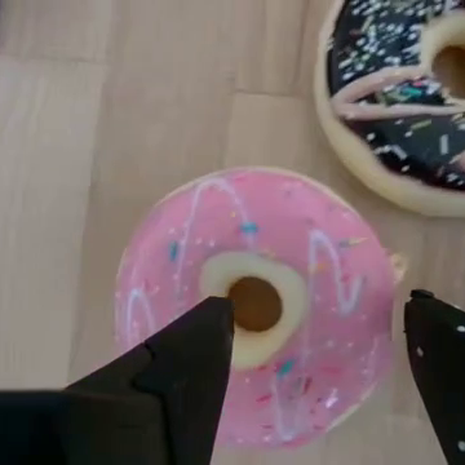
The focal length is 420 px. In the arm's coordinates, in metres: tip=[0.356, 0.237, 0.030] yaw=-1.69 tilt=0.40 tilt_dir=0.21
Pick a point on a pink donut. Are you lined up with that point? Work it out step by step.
Pink donut: pixel (255, 224)
Where the gripper would land: (319, 306)
Error right in the picture ≈ -0.016 m
Error up in the picture ≈ 0.021 m
Picture right, in the arm's axes = (cos(yaw), sin(yaw)) = (cos(-1.69), sin(-1.69)) = (-0.119, -0.993)
Picture up, in the arm's axes = (-sin(yaw), cos(yaw)) = (0.993, -0.119)
Move = error right × picture right + error up × picture up = -0.016 × (-0.119, -0.993) + 0.021 × (0.993, -0.119) = (0.023, 0.013) m
Goal = tip + move = (0.356, 0.237) + (0.023, 0.013) = (0.379, 0.250) m
Distance to move = √(0.023² + 0.013²) = 0.026 m
Lined up (within 0.02 m)? 0.026 ≥ 0.02, so no
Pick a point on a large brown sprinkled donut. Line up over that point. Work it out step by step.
Large brown sprinkled donut: pixel (459, 133)
Where the gripper would land: (319, 306)
Error right in the picture ≈ 0.035 m
Error up in the picture ≈ 0.043 m
Picture right, in the arm's axes = (cos(yaw), sin(yaw)) = (cos(-1.69), sin(-1.69)) = (-0.119, -0.993)
Picture up, in the arm's axes = (-sin(yaw), cos(yaw)) = (0.993, -0.119)
Move = error right × picture right + error up × picture up = 0.035 × (-0.119, -0.993) + 0.043 × (0.993, -0.119) = (0.039, -0.040) m
Goal = tip + move = (0.356, 0.237) + (0.039, -0.040) = (0.395, 0.197) m
Distance to move = √(0.039² + (-0.040)²) = 0.056 m
Lined up before the move (within 0.02 m)? 0.056 ≥ 0.02, so no
